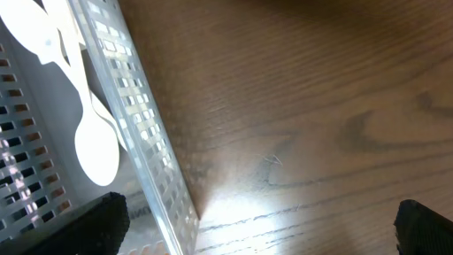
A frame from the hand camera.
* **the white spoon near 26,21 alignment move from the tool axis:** 19.7 cm to the left, 4.2 cm up
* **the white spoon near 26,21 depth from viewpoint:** 23.9 cm
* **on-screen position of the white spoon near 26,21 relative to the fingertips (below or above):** above
